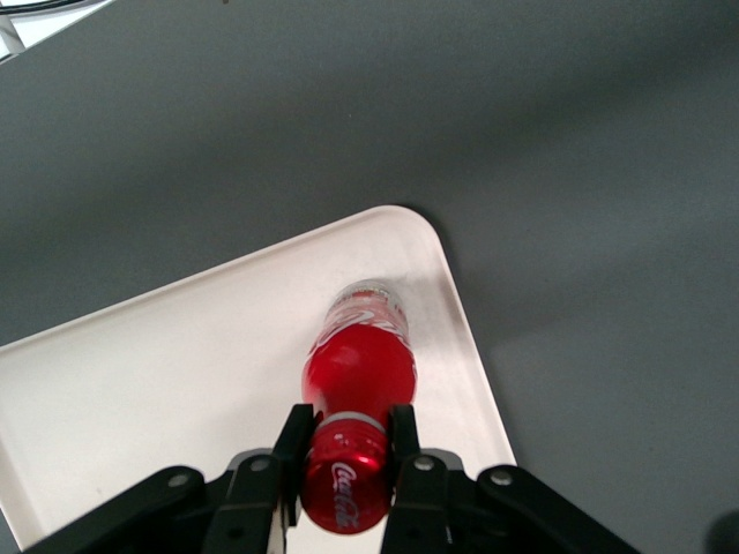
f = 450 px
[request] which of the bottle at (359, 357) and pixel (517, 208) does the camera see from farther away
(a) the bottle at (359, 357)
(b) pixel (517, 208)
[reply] (b) pixel (517, 208)
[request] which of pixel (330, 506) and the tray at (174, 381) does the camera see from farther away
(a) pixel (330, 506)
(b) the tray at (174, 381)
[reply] (b) the tray at (174, 381)
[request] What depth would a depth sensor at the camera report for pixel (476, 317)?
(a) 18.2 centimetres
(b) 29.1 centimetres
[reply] (b) 29.1 centimetres
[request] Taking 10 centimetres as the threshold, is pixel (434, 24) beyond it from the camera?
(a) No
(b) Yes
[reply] (b) Yes
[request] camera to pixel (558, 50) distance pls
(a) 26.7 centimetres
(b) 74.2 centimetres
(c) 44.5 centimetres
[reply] (a) 26.7 centimetres
